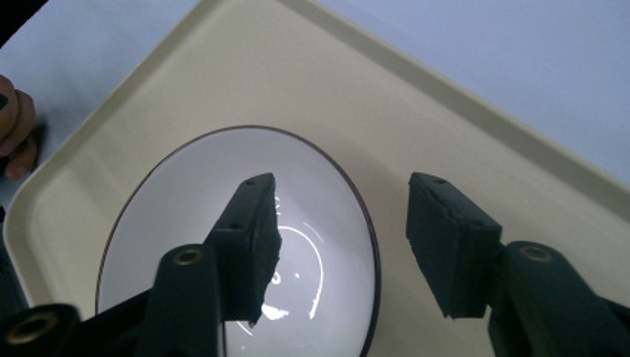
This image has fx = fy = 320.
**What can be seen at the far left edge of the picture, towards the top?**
Part of a person's hand is visible there.

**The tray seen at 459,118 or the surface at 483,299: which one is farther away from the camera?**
the tray seen at 459,118

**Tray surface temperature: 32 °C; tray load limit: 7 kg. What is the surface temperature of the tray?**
The tray's surface temperature is 32 °C.

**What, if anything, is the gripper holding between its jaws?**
Nothing clearly held

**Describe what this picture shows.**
A dark two-jawed gripper is over a shiny white round dish with a dark rim, which sits on a cream tray on a pale surface, with part of a hand at the left edge.

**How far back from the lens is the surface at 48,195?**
~9.8 inches

